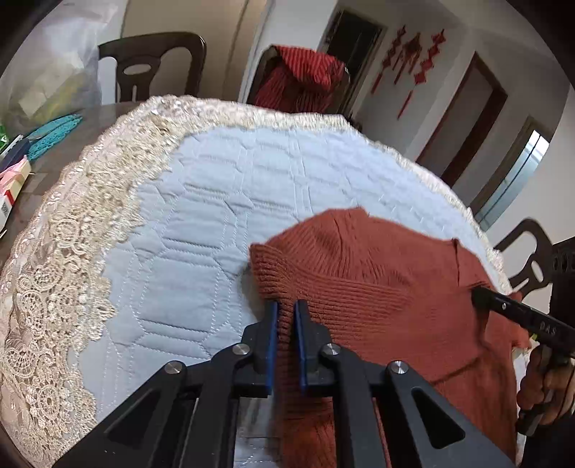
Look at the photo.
what depth is the spot at (115,360) at
(in centimeters) Roughly is fine. 8cm
From the camera, how far is the spot at (462,169) in centimeters? Roughly is fine. 209cm
What's the z-distance of the spot at (384,352) from the camera in centimeters? Roughly is fine. 13cm
